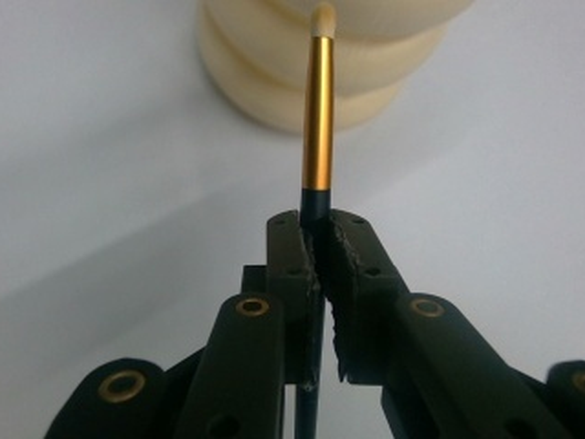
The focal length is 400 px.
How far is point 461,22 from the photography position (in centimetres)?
24.6

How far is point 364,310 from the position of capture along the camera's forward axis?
75 mm

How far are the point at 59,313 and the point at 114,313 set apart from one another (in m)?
0.020

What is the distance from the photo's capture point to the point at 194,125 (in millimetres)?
184

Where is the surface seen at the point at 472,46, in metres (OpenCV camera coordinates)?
(0.109, -0.105, 0.243)

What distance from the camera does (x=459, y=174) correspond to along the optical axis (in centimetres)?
21.3

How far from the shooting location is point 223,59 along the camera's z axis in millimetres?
163

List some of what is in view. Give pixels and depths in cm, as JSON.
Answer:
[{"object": "brush", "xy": [317, 119], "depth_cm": 9.0}, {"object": "cup", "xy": [258, 83], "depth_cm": 16.0}]

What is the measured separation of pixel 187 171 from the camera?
0.177 m

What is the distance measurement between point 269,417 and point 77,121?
0.167 m

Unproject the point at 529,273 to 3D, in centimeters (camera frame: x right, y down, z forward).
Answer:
(12.1, 2.8, 20.6)

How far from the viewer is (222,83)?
0.569 ft

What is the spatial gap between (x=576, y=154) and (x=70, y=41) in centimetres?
28.1

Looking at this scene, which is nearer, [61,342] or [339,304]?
[339,304]

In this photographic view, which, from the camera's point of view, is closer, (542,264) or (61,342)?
(61,342)

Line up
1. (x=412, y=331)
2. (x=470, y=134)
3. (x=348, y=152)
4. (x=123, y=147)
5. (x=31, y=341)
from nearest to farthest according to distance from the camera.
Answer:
(x=412, y=331), (x=31, y=341), (x=123, y=147), (x=348, y=152), (x=470, y=134)

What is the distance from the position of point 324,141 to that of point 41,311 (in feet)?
0.427

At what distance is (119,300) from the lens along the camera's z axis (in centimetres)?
15.6
